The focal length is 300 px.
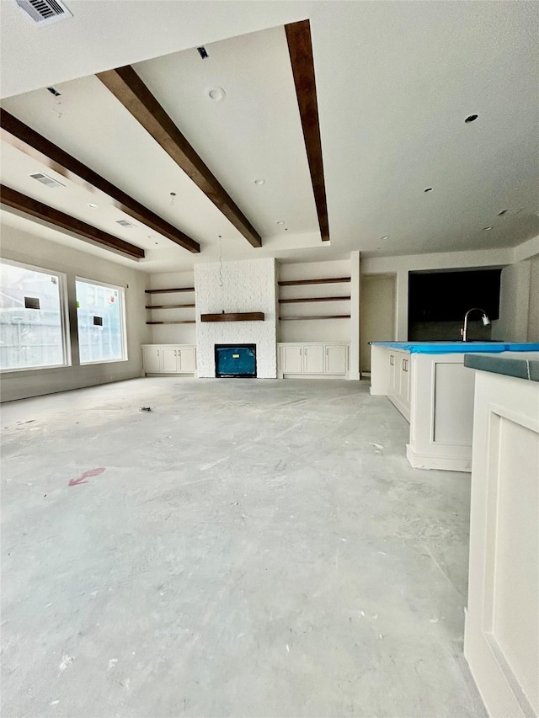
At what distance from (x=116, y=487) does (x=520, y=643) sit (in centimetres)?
198

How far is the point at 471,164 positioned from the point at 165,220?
15.7ft

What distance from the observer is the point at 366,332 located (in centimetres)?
796

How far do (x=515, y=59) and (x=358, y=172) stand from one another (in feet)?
4.78

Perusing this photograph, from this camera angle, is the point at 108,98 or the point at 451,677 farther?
the point at 108,98

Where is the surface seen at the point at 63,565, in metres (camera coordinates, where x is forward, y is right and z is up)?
(1.25, -0.87, -0.87)

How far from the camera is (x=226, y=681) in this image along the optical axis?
2.60 feet

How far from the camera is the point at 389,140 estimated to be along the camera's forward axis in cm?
269

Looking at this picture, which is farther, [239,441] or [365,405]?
[365,405]

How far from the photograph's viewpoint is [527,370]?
57cm

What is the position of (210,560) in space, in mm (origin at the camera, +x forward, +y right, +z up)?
(1254, -248, -852)

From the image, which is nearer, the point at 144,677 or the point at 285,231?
the point at 144,677

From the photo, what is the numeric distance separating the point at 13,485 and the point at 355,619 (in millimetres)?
2214

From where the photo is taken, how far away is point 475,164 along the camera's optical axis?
122 inches

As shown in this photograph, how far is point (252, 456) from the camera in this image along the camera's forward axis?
2.35 metres

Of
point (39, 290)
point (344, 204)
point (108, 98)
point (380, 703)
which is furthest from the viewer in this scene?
point (39, 290)

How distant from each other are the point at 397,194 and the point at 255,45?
2.36m

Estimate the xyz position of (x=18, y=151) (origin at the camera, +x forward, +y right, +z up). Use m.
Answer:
(3.31, -2.81, 2.31)

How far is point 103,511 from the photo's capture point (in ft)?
5.37

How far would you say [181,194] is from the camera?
177 inches

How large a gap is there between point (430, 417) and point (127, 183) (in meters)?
4.76

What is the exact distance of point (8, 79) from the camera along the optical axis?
2.00 metres

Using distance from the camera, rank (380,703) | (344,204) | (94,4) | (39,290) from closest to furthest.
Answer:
(380,703) < (94,4) < (344,204) < (39,290)
